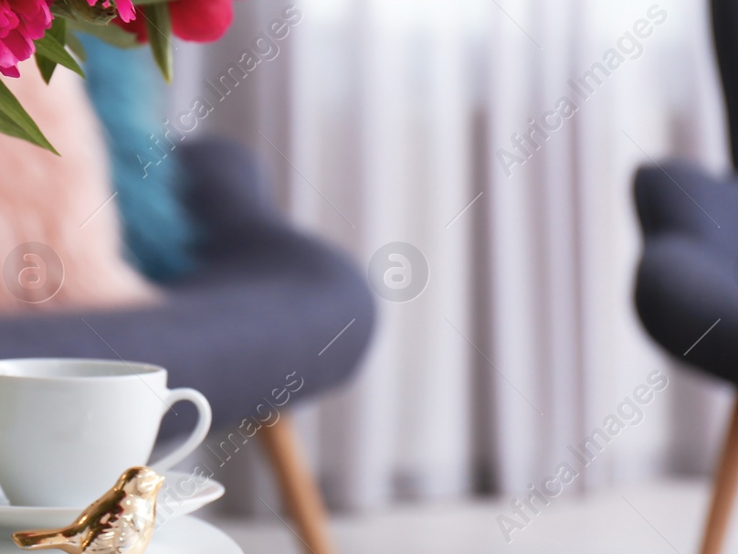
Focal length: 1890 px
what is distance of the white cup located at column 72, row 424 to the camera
About 96.1 cm from the camera.
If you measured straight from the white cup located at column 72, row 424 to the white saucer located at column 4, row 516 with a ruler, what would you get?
The distance is about 5.7 cm.
